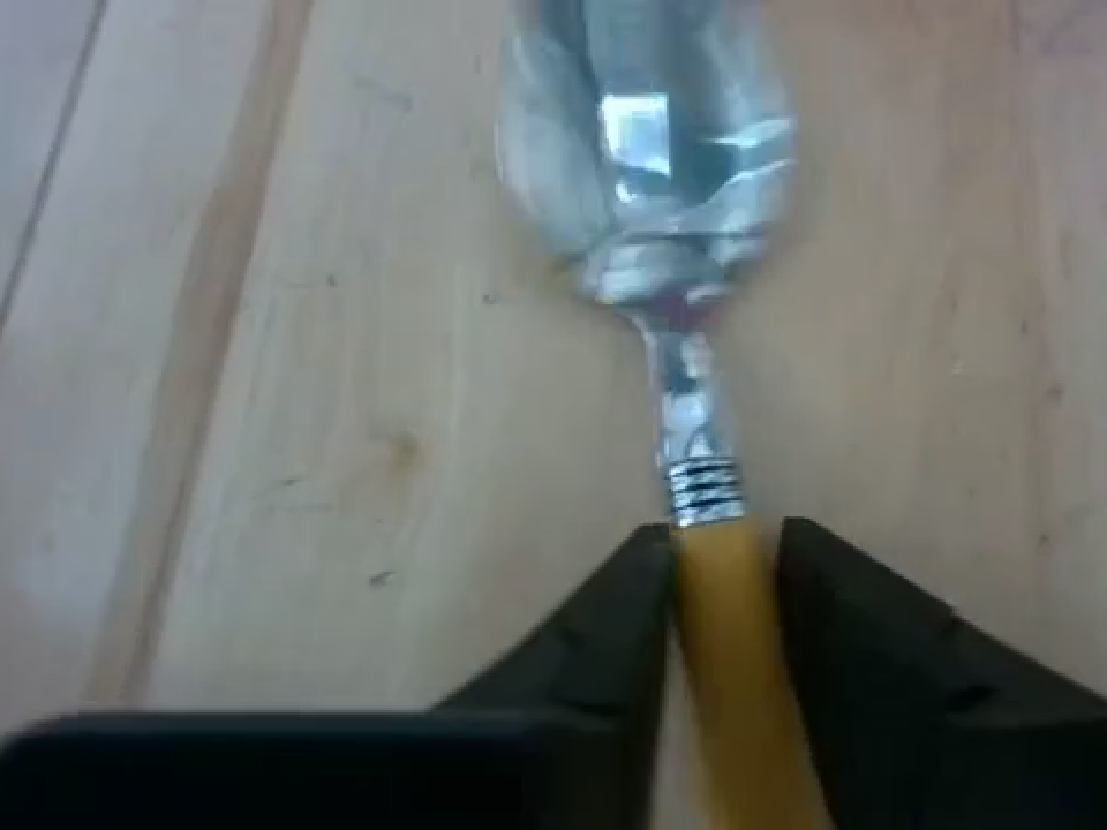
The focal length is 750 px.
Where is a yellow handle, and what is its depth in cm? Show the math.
Location: (755, 748)
Opposite edges: (692, 688), (785, 672)
Size in pixels = √((785 - 692)² + (688 - 672)²) = 94 px
Physical size ≈ 1.1 cm
Distance from the camera = focal length · physical size / size in pixels = 750 · 1.1 / 94 = 8.8 cm
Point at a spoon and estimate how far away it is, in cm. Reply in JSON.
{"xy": [646, 123], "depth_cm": 10.4}
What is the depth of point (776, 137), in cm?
10.4
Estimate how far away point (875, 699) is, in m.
0.071
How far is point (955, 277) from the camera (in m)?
0.104
